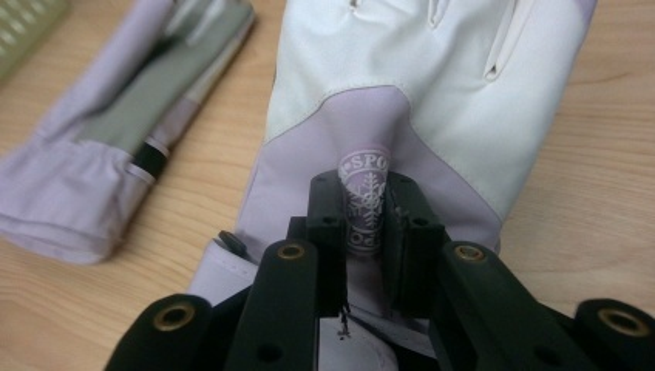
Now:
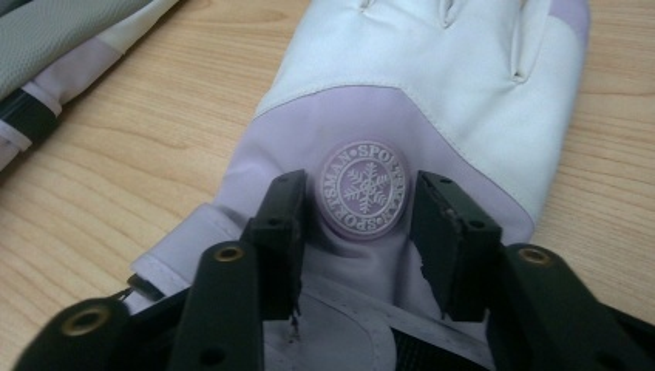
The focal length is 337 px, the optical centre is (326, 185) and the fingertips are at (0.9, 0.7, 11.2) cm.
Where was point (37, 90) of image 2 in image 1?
[154, 141]
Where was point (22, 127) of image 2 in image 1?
[148, 169]
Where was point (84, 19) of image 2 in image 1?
[176, 85]
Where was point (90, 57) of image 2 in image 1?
[181, 112]
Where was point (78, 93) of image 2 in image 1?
[176, 139]
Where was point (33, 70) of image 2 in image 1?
[149, 128]
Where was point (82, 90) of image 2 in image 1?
[178, 136]
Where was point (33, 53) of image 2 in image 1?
[148, 116]
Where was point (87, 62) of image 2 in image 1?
[179, 115]
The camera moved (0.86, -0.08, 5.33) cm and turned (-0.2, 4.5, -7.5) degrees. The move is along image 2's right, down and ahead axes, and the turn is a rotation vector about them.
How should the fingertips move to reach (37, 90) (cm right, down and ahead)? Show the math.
In image 1: (154, 141)
Lens distortion: small
Without the rotation = (154, 141) rotated by (0.2, -4.5, 7.5) degrees = (127, 113)
Disparity in x = 127 - 37 = 90 px
Pixels from centre = 127 - 326 = -199 px
Depth = (focal length * move right - pixels from centre * move ahead) / disparity = (337 * 0.86 - (-199) * 5.33) / 90 = (289.82 - (-1060.67)) / 90 = 1350.49 / 90 = 15.0 cm
Right of the camera: about -13.0 cm
Down from the camera: about -4.3 cm
Offset = (right, down, depth) - fingertips = (-13.0, -4.3, 15.0) - (0.9, 0.7, 11.2) = (-13.9, -5.0, 3.8) cm
Would closing now pinch that exact spot? no
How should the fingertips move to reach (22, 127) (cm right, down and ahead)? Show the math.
In image 1: (148, 169)
Lens distortion: small
Without the rotation = (148, 169) rotated by (0.2, -4.5, 7.5) degrees = (117, 141)
Disparity in x = 117 - 22 = 95 px
Pixels from centre = 117 - 326 = -209 px
Depth = (focal length * move right - pixels from centre * move ahead) / disparity = (337 * 0.86 - (-209) * 5.33) / 95 = (289.82 - (-1113.97)) / 95 = 1403.79 / 95 = 14.8 cm
Right of the camera = (x - centre x) * depth / focal length = (22 - 326) * 14.8 / 337 = -13.4 cm
Down from the camera = (y - centre y) * depth / focal length = (127 - 185) * 14.8 / 337 = -2.5 cm
Offset = (right, down, depth) - fingertips = (-13.4, -2.5, 14.8) - (0.9, 0.7, 11.2) = (-14.3, -3.2, 3.6) cm
Would closing now pinch that exact spot? no
